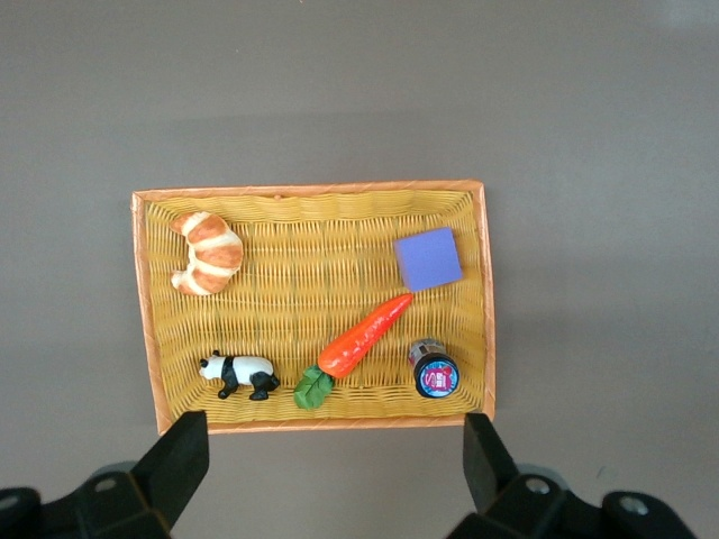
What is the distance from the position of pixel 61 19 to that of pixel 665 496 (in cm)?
99.3

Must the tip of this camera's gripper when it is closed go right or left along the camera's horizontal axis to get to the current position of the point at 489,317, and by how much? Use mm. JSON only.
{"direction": "right", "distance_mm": 154}

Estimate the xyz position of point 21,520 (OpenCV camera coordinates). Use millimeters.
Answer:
(-73, 53, 93)

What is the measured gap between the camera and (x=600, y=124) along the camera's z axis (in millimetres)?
547

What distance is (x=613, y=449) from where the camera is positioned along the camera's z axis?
1.917ft

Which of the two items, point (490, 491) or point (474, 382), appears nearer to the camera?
point (490, 491)

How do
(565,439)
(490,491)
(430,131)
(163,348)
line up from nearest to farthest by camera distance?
(490,491)
(163,348)
(430,131)
(565,439)

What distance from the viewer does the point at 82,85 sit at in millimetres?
529

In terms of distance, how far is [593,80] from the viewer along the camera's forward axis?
543 millimetres

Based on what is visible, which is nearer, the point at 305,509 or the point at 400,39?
the point at 400,39

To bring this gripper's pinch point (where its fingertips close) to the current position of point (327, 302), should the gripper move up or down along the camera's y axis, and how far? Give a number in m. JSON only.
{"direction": "up", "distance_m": 0.026}

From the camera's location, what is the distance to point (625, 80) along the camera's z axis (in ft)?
1.783

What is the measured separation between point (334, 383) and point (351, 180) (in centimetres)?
25.6

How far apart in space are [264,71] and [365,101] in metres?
0.130

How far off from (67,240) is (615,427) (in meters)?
0.755

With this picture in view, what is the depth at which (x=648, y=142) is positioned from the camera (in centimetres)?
55.1

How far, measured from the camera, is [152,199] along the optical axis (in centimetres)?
48.8

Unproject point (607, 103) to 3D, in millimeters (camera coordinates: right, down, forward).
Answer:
(308, -216, 545)

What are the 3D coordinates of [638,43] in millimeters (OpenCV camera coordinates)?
(345, -289, 540)

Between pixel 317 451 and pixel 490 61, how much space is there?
54.8 centimetres

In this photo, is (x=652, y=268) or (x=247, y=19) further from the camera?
(x=652, y=268)

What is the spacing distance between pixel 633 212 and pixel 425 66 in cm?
32.5

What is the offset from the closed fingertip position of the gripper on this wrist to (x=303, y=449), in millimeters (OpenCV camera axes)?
(-68, 170, 410)

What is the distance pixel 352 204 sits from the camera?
0.511 m

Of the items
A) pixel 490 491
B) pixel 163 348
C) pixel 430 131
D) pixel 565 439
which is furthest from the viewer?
pixel 565 439

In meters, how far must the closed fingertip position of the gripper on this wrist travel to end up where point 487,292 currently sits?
0.365

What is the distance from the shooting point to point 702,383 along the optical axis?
0.579m
